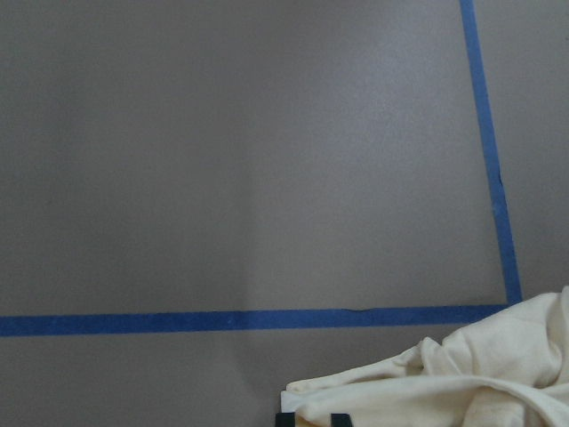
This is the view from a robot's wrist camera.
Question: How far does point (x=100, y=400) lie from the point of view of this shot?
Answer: Approx. 20.7 centimeters.

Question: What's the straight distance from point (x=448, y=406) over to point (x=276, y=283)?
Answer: Approx. 10.4 centimeters.

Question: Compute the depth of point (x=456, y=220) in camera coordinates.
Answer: Approx. 25.1 centimeters.

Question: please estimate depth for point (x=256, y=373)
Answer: Approx. 21.8 centimeters.

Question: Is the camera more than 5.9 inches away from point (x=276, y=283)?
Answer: Yes.

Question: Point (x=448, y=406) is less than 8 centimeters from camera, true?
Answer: No.

